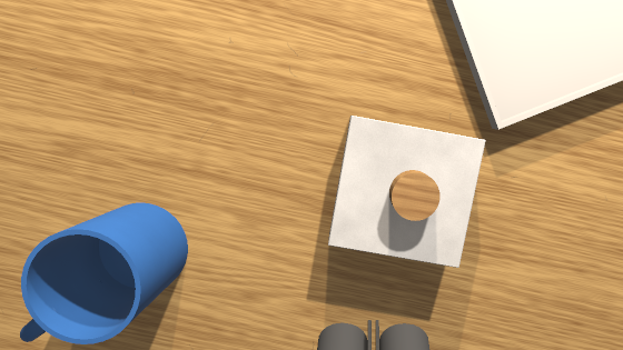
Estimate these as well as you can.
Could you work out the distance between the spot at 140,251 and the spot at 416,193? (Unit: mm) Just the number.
174
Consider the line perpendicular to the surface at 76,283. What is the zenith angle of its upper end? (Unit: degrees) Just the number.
90
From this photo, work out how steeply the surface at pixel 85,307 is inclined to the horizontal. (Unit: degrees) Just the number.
90
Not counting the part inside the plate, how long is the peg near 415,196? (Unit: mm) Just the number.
20
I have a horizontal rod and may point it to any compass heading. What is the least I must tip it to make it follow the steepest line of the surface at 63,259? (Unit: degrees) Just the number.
90
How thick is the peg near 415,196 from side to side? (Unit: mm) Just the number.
32
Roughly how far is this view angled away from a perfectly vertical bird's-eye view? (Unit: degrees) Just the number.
6
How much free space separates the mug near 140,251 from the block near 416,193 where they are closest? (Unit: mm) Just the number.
107
